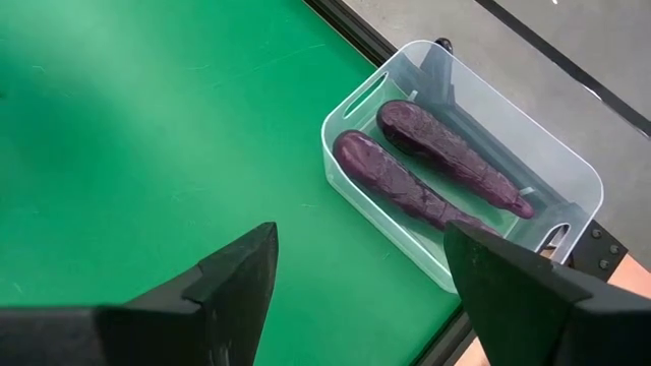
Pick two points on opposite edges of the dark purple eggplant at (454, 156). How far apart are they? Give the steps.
Real size ≈ 15.7 cm
Endpoints: (379, 109), (525, 200)
Apparent size = sqrt((525 - 379)^2 + (200 - 109)^2) = 172 px
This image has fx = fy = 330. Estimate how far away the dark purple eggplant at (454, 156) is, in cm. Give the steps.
Distance = focal length * real size / apparent size = 330 * 15.7 / 172 = 30.1 cm
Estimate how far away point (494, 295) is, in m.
0.078
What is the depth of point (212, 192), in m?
0.307
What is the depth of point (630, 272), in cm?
30.7
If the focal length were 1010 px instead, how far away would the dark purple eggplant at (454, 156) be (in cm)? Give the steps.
Distance = focal length * real size / apparent size = 1010 * 15.7 / 172 = 92.2 cm
